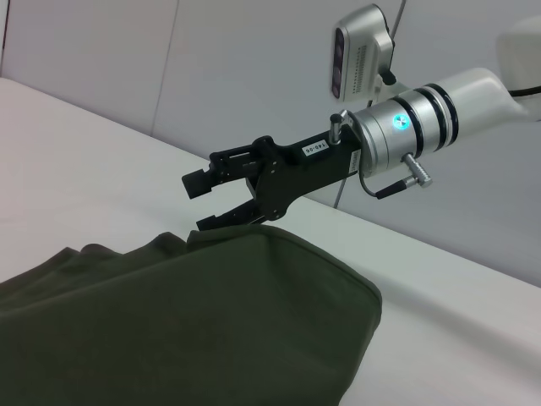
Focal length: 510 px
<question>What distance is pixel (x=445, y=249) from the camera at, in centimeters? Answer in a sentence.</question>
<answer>Pixel (x=445, y=249) has a depth from the camera of 80.7 cm.</answer>
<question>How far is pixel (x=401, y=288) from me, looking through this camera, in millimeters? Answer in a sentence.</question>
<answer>Looking through the camera, pixel (x=401, y=288) is about 600 mm away.</answer>
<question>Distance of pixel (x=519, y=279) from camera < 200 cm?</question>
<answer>yes</answer>
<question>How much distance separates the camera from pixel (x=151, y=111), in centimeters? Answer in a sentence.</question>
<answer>Seen from the camera, pixel (x=151, y=111) lies at a depth of 96.8 cm.</answer>
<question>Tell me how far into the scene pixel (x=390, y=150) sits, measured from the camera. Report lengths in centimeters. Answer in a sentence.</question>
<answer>Pixel (x=390, y=150) appears at a camera distance of 45.2 cm.</answer>
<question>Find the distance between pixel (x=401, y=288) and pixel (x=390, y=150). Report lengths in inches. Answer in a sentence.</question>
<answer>Pixel (x=401, y=288) and pixel (x=390, y=150) are 8.4 in apart.</answer>
